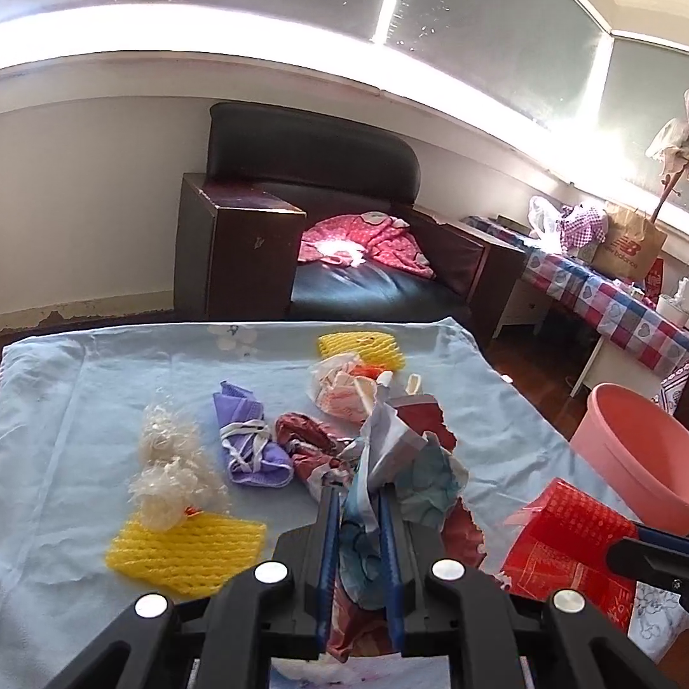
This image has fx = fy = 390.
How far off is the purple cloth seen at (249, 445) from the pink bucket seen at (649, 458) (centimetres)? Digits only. 52.5
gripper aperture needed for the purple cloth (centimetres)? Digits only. 3.6
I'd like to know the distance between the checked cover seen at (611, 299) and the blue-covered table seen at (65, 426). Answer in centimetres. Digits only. 169.1
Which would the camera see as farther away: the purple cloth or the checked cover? checked cover
